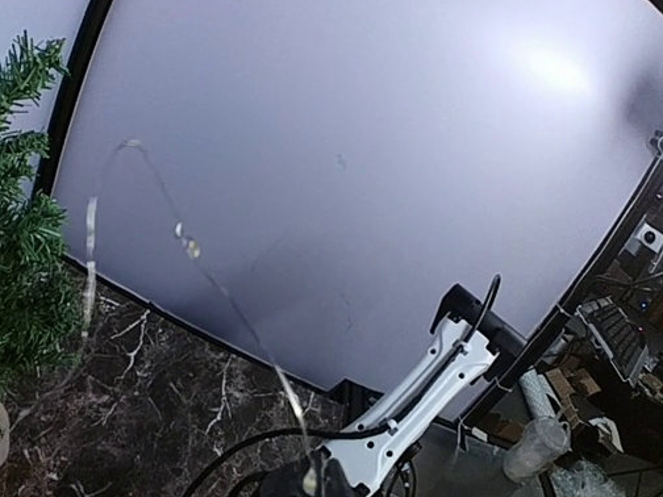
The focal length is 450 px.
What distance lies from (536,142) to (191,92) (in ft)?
1.918

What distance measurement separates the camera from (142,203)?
2.572ft

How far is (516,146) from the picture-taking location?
699 millimetres

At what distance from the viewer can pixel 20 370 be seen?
1.068ft

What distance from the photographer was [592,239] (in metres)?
0.749

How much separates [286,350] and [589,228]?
2.073 feet

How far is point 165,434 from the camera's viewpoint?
577 mm

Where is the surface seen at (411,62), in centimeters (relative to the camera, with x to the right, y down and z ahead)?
(12.8, -29.0, 66.0)

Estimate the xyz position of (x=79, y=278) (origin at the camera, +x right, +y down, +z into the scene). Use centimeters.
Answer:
(-46.2, 5.7, 74.1)

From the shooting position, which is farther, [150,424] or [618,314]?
[618,314]

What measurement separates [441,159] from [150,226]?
53.7cm

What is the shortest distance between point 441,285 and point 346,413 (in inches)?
11.67

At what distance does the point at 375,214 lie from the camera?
0.763 m

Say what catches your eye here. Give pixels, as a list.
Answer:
- thin wire [90,266]

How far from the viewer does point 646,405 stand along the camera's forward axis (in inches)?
107.98

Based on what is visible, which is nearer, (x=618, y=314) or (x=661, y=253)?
(x=661, y=253)

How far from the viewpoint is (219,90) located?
2.287 ft

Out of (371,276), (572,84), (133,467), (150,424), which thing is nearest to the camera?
(133,467)
